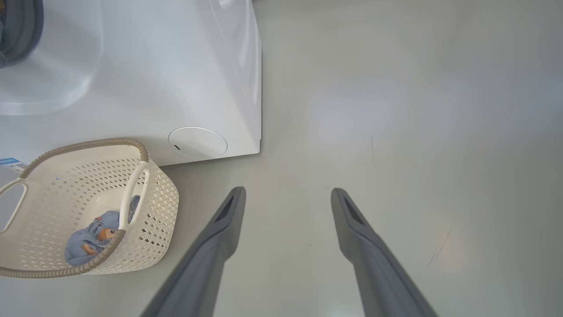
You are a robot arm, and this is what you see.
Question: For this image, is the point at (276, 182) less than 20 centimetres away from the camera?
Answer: no

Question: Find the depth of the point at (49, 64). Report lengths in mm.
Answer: 261

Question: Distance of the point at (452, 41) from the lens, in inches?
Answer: 20.4

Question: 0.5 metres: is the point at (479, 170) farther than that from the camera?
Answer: no

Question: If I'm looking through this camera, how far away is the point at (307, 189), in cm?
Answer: 39.2

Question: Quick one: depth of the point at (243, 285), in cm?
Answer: 33.1

